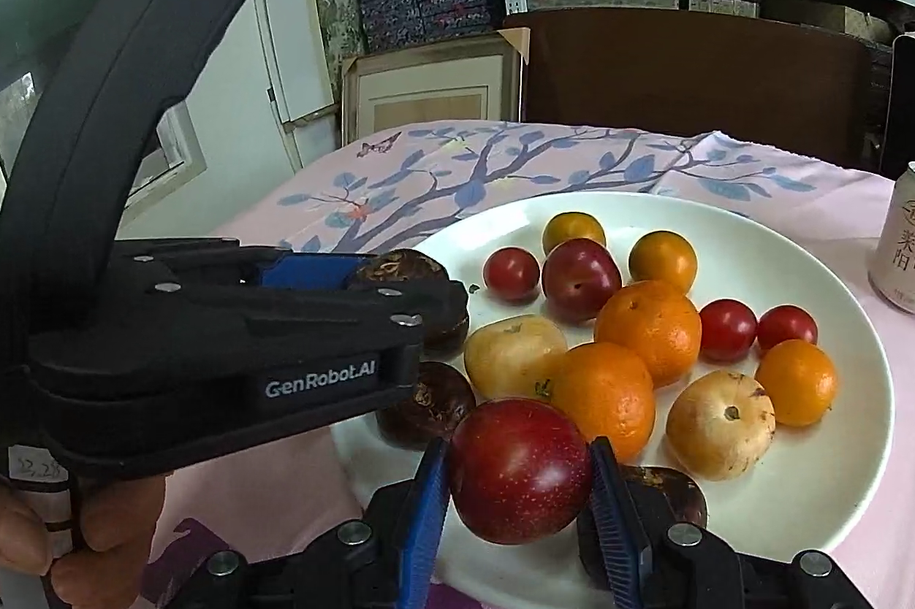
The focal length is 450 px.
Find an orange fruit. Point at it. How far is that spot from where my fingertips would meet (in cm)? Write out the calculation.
Where the fingertips would meet: at (524, 460), depth ~ 12.9 cm
Orange fruit: at (649, 317), depth ~ 17.2 cm
Ahead = object depth - fingertip depth = 17.2 - 12.9 = 4.3 cm
Right of the fingertips ~ 4.9 cm
Down from the fingertips ~ -4.4 cm
Straight-line distance = sqrt(ahead**2 + right**2 + down**2) = sqrt(4.3**2 + 4.9**2 + (-4.4)**2) = 7.9 cm
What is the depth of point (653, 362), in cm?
17.0
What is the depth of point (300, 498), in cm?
17.4
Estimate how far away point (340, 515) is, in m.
0.167
